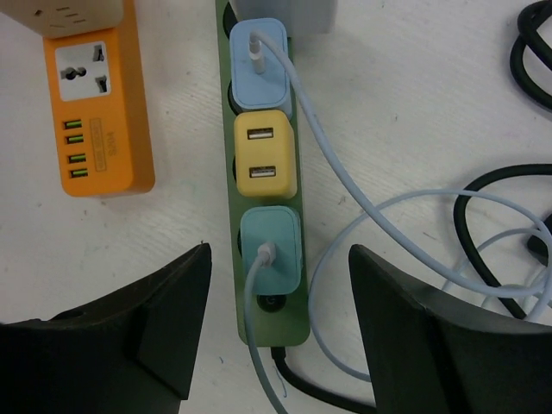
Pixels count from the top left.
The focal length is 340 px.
> Which side of the photo, top or bottom, should a crop start from so that the teal charger located at (x=274, y=223) disappears before the yellow plug located at (x=263, y=133)?
bottom
> If the photo were a map with north at the top, would the teal charger located at (x=274, y=223) be north of the yellow plug located at (x=263, y=133)?
no
